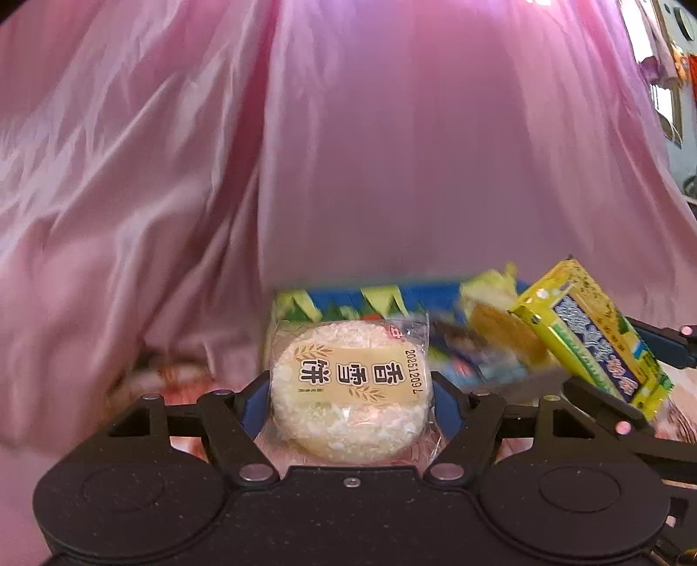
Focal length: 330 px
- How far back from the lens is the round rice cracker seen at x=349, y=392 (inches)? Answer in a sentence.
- From the viewpoint of this photo, the round rice cracker seen at x=349, y=392 is 4.8 in away.
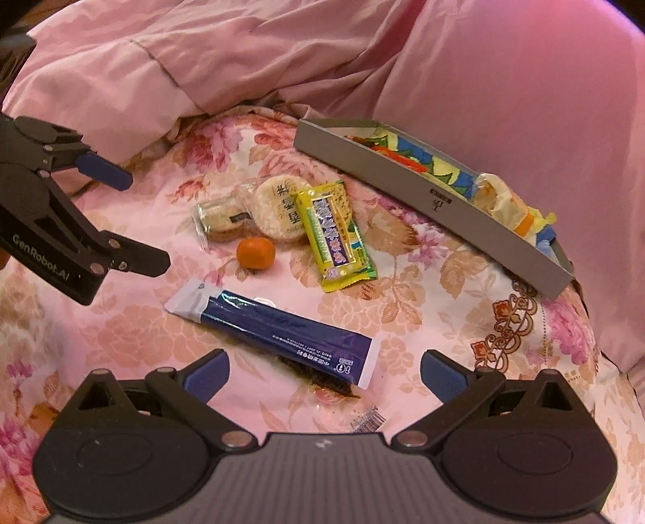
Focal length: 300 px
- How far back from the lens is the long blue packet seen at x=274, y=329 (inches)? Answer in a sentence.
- From the viewpoint of this photo, the long blue packet seen at x=274, y=329 is 8.3 in away.
